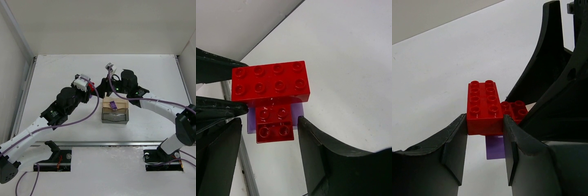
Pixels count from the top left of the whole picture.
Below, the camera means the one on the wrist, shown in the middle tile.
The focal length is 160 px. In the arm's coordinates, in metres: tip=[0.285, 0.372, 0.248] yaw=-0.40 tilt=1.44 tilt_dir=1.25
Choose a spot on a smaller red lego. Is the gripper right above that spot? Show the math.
Smaller red lego: pixel (274, 122)
Where the gripper would land: (269, 120)
Offset right in the image ≈ 0.009 m
Offset up in the image ≈ -0.007 m
Image right, in the arm's axes = (cos(yaw), sin(yaw)) = (cos(-0.40), sin(-0.40)) = (0.921, -0.389)
Image up, in the arm's axes = (-sin(yaw), cos(yaw)) = (0.389, 0.921)
Move = offset right × image right + offset up × image up = 0.009 × (0.921, -0.389) + (-0.007) × (0.389, 0.921) = (0.006, -0.010) m
Target = tip + move = (0.285, 0.372) + (0.006, -0.010) = (0.291, 0.362) m
Distance to move = √(0.006² + (-0.010)²) = 0.012 m
Lined up (within 0.02 m)? 0.012 < 0.02, so yes
